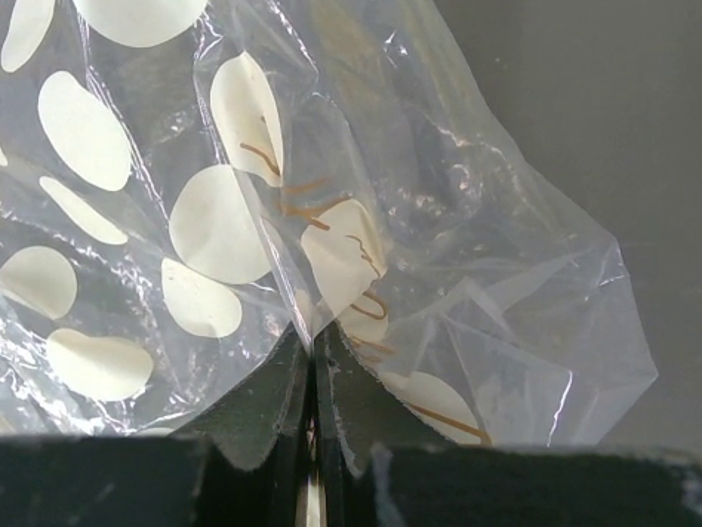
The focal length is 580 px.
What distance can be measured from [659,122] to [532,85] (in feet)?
0.14

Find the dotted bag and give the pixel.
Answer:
(136,169)

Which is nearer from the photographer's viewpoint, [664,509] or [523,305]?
[664,509]

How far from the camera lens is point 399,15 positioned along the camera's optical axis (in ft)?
0.64

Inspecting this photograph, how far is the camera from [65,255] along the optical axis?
6.72 inches

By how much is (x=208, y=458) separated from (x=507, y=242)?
0.17 metres

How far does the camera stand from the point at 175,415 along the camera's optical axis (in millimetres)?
168

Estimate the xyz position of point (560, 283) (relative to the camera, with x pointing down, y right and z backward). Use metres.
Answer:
(0.006, 0.068, -0.191)

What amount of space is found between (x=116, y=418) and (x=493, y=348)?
0.379ft

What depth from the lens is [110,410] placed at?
169 millimetres

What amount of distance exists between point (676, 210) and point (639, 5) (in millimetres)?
67

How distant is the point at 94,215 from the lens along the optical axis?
6.60 inches

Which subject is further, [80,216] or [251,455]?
[80,216]

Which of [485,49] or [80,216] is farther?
[485,49]

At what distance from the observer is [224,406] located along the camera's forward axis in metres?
0.09

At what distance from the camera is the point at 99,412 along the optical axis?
169mm

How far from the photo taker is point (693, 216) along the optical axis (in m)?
0.19

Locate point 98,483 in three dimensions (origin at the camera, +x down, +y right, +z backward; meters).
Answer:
(0.012, -0.014, -0.032)
